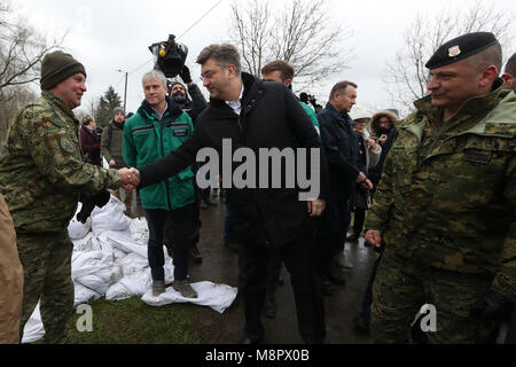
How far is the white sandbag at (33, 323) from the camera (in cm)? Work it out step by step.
Edge pixels: (39, 301), (31, 342)
Physical size ~ 36.8 cm
Size in pixels = sqrt((39 - 31)**2 + (342 - 301)**2) = 42 px
Focal length ~ 280 px
Distance = focal length * physical size / size in pixels = 280 * 36.8 / 42 = 245.3 cm
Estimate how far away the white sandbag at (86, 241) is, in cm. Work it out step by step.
Edge pixels: (73, 241), (99, 241)
Physical size ~ 35.4 cm
Size in pixels = 99 - 73 = 26 px
Distance = focal length * physical size / size in pixels = 280 * 35.4 / 26 = 381.2 cm
